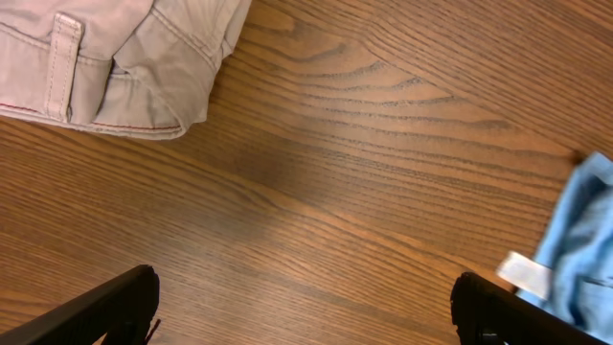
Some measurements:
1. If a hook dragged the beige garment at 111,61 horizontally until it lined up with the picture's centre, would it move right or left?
Right.
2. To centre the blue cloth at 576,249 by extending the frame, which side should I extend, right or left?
Right.
